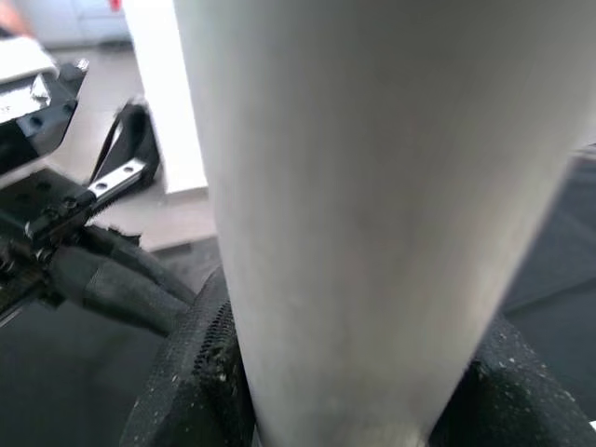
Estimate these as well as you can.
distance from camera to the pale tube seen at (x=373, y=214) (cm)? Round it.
around 5 cm
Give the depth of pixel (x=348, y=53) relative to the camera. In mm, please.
around 41 mm
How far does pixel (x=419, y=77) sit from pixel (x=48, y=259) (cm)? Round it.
around 17 cm
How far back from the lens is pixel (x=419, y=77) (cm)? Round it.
around 4 cm
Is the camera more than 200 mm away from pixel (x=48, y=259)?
no
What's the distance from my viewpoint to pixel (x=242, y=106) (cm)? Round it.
around 5 cm
